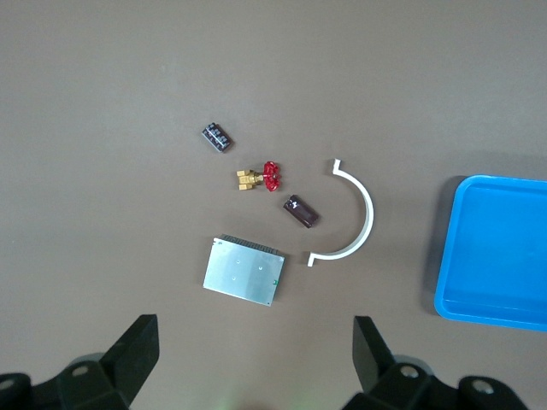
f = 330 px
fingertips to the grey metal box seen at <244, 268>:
0.435 metres
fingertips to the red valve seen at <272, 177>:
0.414 metres
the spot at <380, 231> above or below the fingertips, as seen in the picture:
above
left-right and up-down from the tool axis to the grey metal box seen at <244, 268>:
0.048 metres to the left, 0.083 metres down
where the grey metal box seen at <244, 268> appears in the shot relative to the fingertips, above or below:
above
